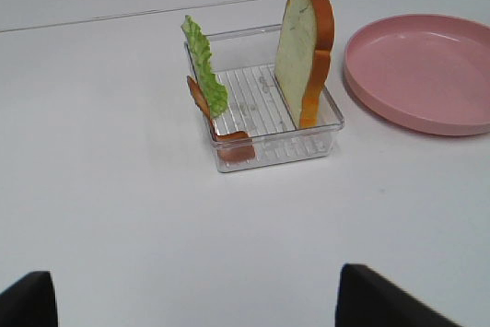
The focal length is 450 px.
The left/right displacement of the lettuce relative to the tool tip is three centimetres right.
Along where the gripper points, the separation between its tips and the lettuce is forty-one centimetres.
